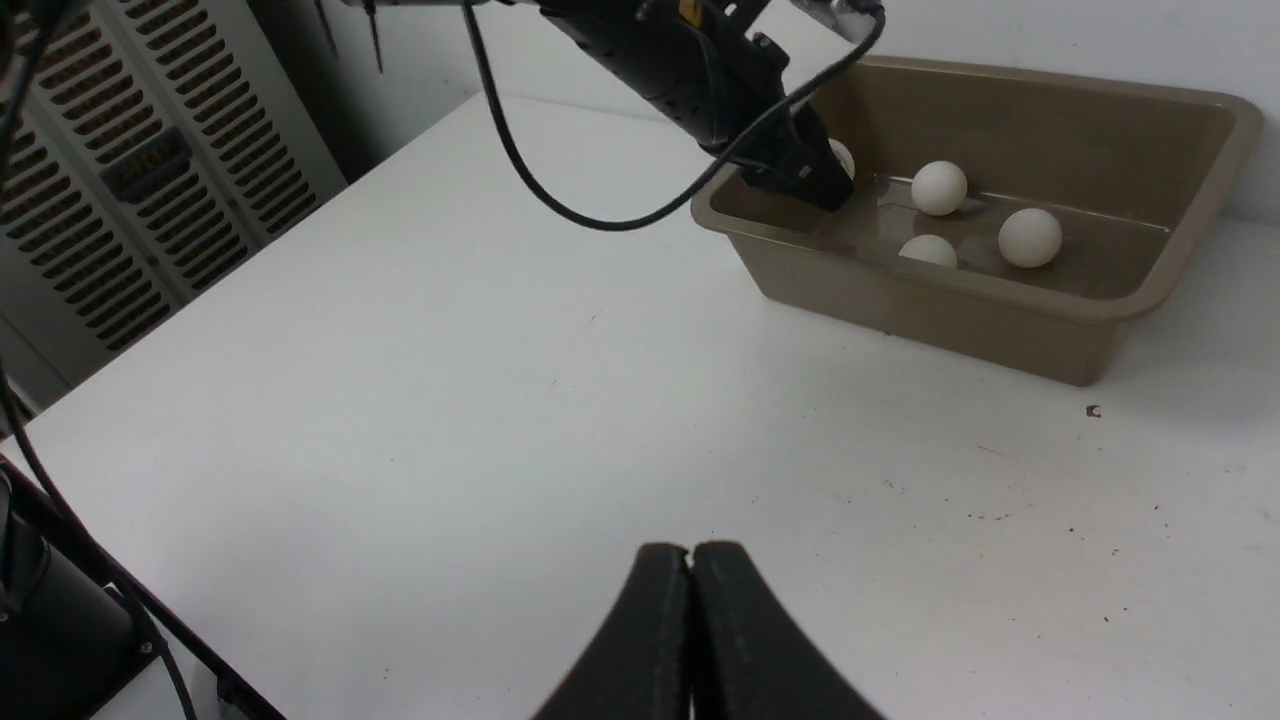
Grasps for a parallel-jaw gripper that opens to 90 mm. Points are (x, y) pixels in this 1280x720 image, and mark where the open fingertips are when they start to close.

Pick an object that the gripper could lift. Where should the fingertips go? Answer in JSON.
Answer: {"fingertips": [[969, 252], [1093, 255]]}

